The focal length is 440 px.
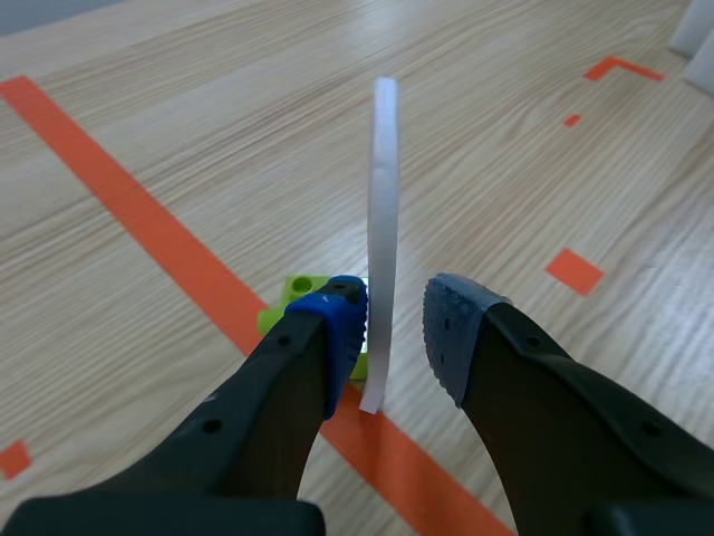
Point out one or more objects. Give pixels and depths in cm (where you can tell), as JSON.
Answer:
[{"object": "green block", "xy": [290, 289]}, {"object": "white leaf card", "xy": [383, 212], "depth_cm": 11.2}, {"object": "bench", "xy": [534, 101], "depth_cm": 27.5}]

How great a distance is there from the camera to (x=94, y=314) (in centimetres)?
17.2

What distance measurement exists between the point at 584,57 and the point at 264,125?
0.771ft

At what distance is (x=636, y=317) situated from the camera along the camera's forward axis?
176 mm

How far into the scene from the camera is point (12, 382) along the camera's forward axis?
15.4 centimetres

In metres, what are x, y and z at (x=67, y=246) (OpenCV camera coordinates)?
(-0.130, -0.014, 0.192)

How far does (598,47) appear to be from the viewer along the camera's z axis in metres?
0.322

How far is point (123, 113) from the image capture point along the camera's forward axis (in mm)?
254

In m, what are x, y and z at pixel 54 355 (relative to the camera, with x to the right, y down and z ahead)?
(-0.113, 0.029, 0.160)

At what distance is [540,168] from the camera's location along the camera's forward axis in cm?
23.4

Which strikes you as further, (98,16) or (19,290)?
(98,16)

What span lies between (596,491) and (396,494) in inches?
2.83

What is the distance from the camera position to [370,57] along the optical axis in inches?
11.87

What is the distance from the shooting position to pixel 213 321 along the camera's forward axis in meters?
0.171

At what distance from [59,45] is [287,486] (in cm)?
35.0

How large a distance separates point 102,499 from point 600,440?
0.249 feet

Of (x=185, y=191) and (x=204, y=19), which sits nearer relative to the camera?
(x=185, y=191)

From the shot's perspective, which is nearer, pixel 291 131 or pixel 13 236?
pixel 13 236
